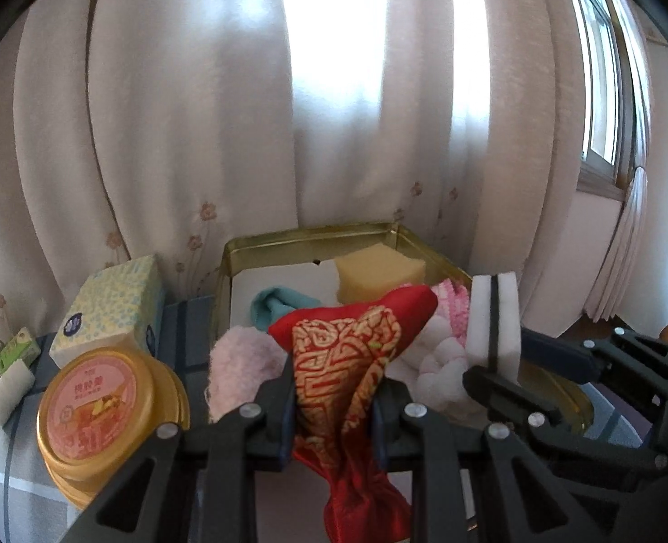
farther from lens, the red pouch at pixel (345, 377) or the gold tray at pixel (308, 241) = gold tray
camera-to-fluffy pink puff at pixel (241, 372) distance (cm) = 11.5
depth to the surface at (432, 262) (cm) = 25.3
